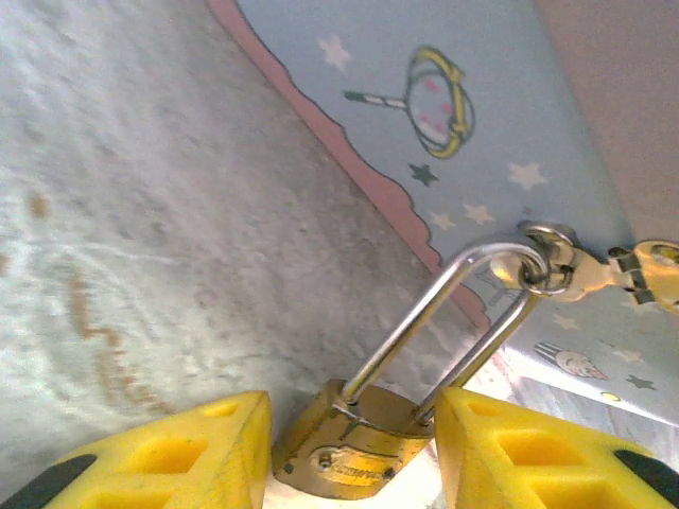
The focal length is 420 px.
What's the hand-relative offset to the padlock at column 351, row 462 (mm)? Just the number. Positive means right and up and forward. [+0, -7, -7]
